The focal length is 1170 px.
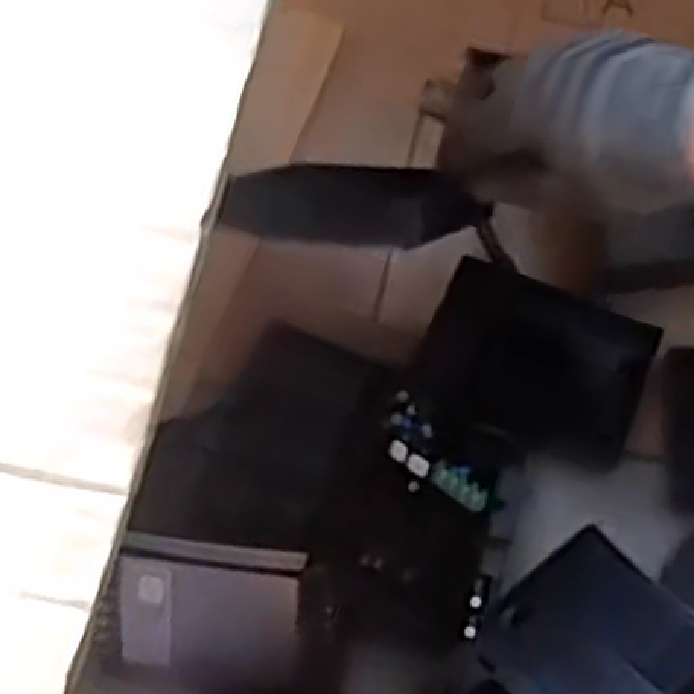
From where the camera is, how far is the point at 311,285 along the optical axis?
0.66 m

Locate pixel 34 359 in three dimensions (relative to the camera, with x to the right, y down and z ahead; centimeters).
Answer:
(-8.7, 0.3, 33.0)

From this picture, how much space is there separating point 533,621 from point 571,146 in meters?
0.23

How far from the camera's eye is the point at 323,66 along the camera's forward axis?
77.5 cm

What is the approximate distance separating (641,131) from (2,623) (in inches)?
12.38

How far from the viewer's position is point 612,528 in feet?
2.14

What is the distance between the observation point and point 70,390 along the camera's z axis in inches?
12.83

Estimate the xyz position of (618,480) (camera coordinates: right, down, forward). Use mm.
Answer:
(150, 72, 663)

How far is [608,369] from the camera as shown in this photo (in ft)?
2.22

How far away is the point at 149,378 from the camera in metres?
0.33

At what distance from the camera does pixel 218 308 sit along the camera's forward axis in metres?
0.65

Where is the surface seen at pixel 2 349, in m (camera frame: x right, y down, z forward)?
(-0.097, 0.000, 0.332)

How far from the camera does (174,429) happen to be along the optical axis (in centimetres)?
62.9

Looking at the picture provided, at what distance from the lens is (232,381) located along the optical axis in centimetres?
64.6

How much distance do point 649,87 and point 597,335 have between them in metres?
0.22

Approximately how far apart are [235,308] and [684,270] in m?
0.27

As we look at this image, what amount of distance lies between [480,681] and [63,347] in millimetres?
308
